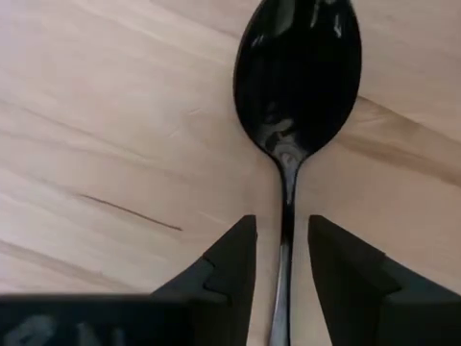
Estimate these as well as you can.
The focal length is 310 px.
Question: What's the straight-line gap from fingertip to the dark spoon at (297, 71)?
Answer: Measured at the fingertips, my distance to the dark spoon at (297, 71) is 2.0 inches.

